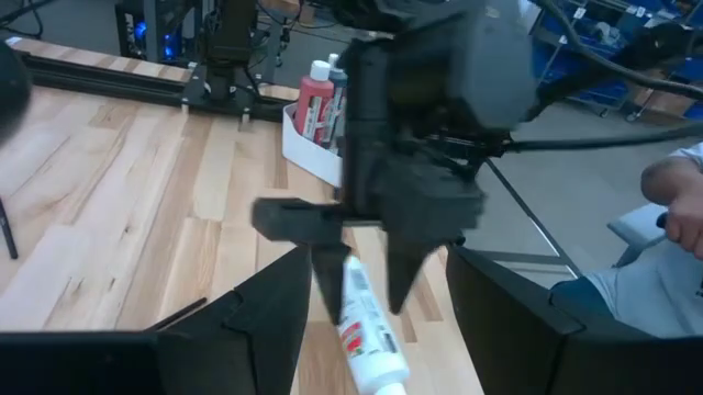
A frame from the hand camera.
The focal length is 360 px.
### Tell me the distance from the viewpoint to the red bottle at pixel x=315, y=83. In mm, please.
Roughly 531 millimeters

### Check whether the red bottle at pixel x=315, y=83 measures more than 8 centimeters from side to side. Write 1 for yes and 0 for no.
0

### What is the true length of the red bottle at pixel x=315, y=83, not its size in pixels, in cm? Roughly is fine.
Roughly 12 centimeters

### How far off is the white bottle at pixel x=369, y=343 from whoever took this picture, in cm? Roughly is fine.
Roughly 33 centimeters

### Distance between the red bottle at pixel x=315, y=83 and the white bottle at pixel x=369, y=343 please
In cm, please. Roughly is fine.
Roughly 38 centimeters

